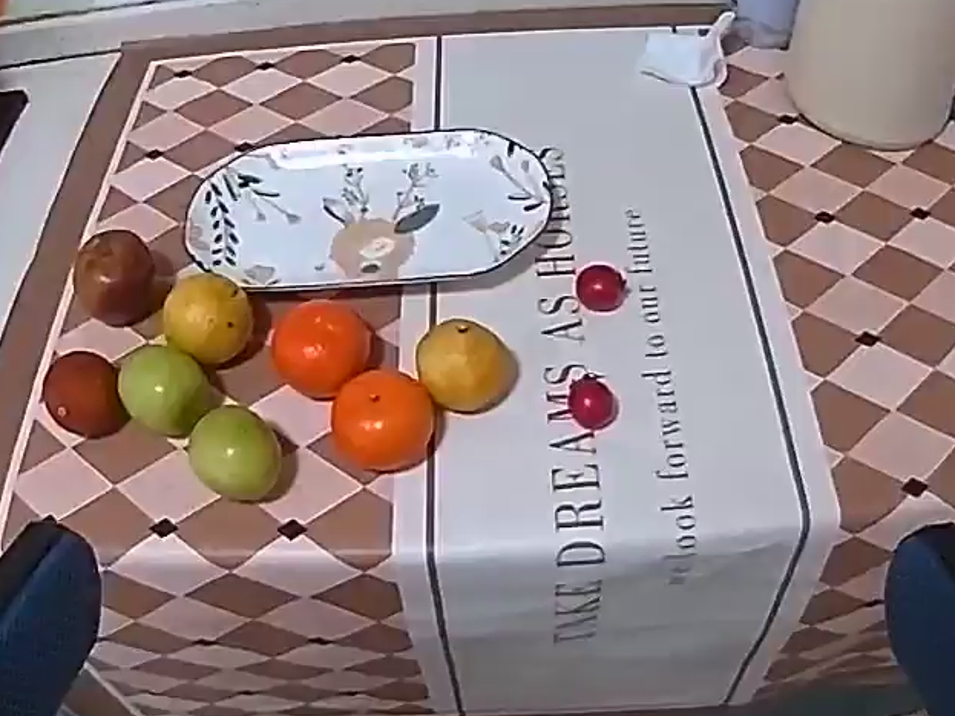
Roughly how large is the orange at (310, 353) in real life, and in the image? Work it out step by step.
Actual size ~ 6.5 cm
Endpoints: (282, 377), (360, 313)
Size in the image = sqrt((360 - 282)**2 + (377 - 313)**2) = 101 px
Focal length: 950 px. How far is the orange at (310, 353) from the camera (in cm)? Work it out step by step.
Distance = focal length * actual size / size in the image = 950 * 6.5 / 101 = 61.1 cm
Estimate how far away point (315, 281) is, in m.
0.67
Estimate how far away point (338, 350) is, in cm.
59.2
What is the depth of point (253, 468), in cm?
54.3
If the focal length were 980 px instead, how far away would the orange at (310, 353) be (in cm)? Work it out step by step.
Distance = focal length * actual size / size in the image = 980 * 6.5 / 101 = 63.1 cm
